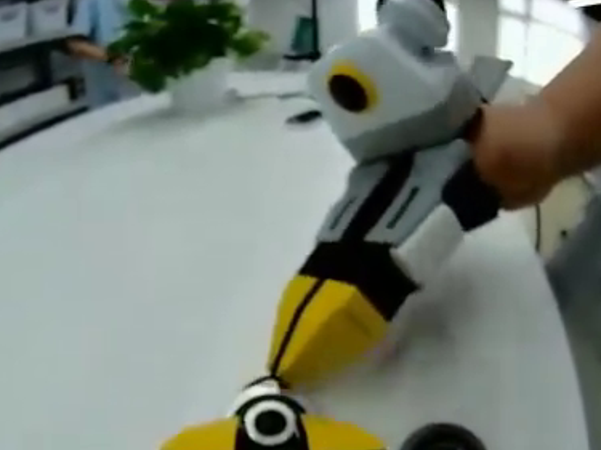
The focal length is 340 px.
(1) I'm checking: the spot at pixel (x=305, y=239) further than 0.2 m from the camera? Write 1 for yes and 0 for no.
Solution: 1
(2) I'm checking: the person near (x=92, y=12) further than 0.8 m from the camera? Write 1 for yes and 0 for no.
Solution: 1
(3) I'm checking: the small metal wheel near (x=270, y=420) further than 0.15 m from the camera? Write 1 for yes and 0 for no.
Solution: 0
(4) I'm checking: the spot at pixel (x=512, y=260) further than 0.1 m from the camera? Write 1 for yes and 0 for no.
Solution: 1
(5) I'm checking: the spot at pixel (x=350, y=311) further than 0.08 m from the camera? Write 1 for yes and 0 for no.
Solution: 1
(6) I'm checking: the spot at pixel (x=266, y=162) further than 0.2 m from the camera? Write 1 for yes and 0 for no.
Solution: 1
